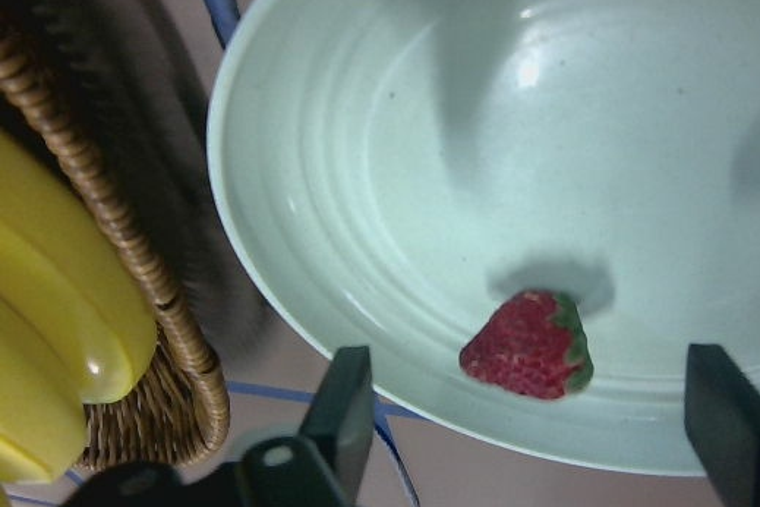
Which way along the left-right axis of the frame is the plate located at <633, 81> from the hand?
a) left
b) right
b)
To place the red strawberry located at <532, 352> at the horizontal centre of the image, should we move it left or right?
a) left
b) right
a)
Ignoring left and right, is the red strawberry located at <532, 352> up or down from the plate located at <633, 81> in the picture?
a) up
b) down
b)
